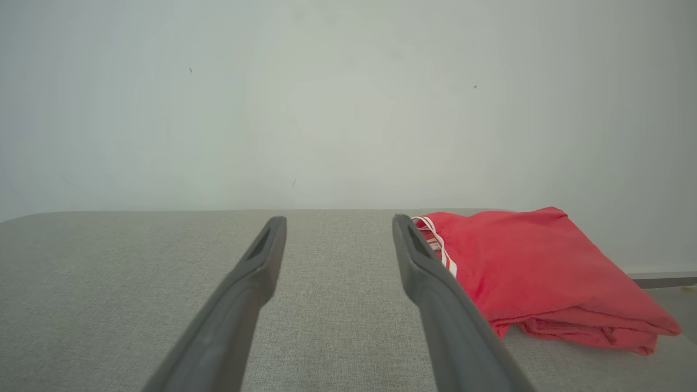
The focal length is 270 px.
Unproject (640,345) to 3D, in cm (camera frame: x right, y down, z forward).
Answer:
(24.8, 11.1, 21.4)

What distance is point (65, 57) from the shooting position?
498 millimetres

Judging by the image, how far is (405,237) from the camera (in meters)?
0.10

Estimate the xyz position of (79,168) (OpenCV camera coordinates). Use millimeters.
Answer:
(-628, -110, 601)

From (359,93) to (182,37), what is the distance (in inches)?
13.55

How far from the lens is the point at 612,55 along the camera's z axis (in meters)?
0.48

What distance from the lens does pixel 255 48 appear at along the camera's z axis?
1.614 feet

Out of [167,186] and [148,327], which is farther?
[167,186]

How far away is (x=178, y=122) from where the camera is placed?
554mm

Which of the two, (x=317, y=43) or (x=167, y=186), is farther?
(x=167, y=186)

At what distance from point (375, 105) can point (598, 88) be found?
0.44 m

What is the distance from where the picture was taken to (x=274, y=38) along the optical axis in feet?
1.59

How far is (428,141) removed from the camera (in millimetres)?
562

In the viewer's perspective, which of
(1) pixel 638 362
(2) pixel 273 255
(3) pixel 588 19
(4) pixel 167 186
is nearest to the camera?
(2) pixel 273 255

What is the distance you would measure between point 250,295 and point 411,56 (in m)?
0.54

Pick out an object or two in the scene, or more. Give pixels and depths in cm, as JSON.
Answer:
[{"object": "garment", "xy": [533, 272], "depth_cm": 22.8}]

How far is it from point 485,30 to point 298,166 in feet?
1.43

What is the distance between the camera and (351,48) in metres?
0.49
